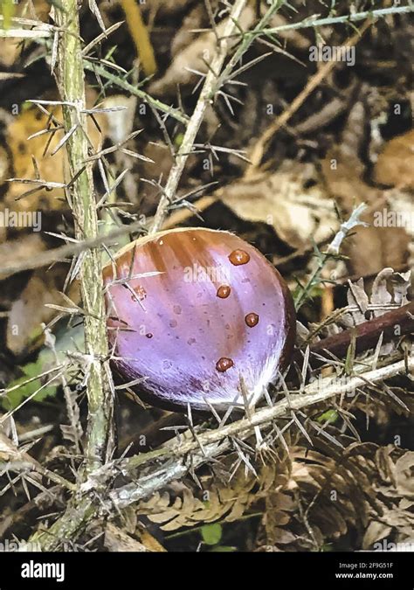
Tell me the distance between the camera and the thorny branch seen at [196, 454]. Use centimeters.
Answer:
14.7
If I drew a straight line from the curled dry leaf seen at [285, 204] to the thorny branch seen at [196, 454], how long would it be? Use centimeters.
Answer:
5.1
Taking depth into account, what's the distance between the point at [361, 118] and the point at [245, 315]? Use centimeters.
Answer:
4.7
